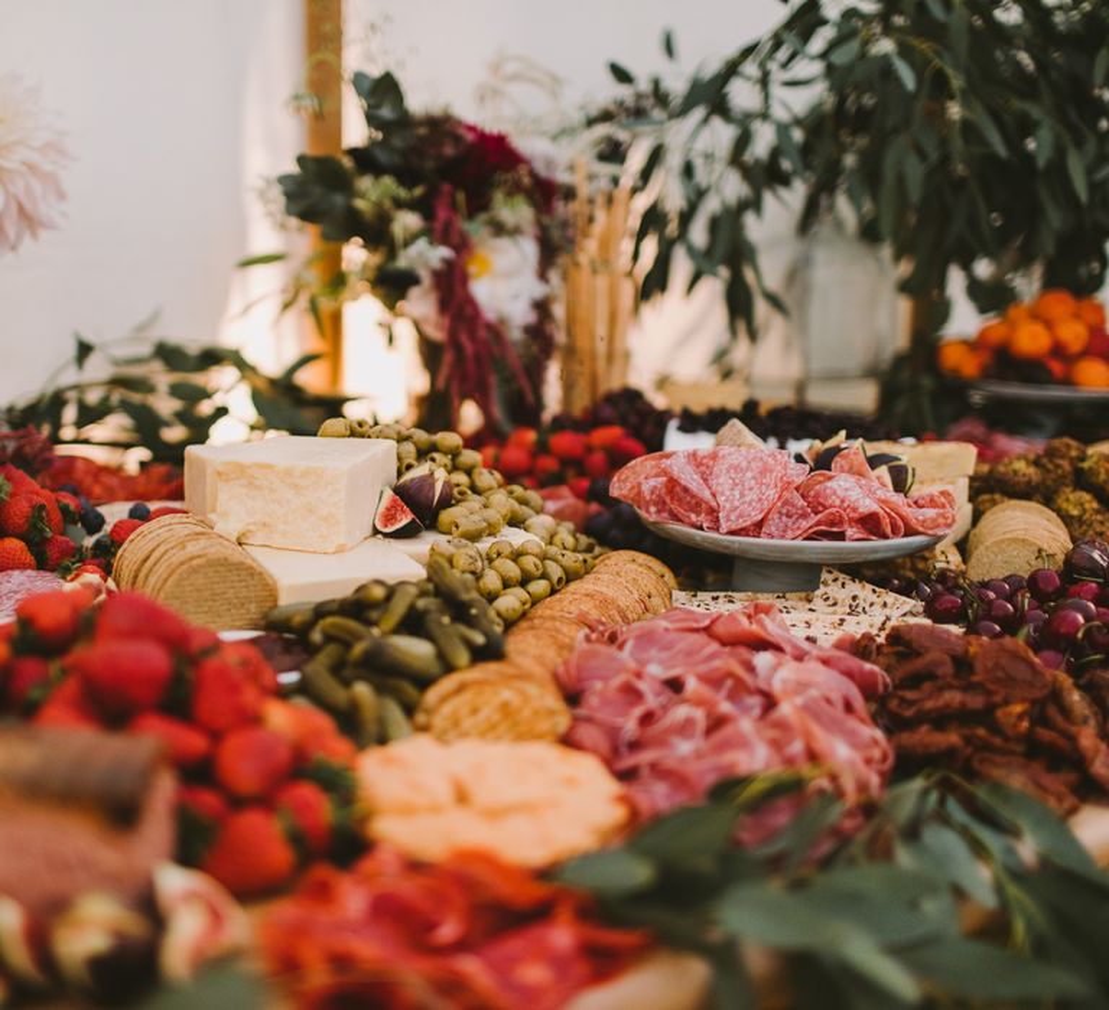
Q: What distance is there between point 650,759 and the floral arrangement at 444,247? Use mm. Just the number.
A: 723
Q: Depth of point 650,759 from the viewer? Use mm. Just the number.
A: 781
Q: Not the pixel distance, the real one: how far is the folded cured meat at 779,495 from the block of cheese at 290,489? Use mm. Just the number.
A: 303
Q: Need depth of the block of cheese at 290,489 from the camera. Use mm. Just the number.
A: 963
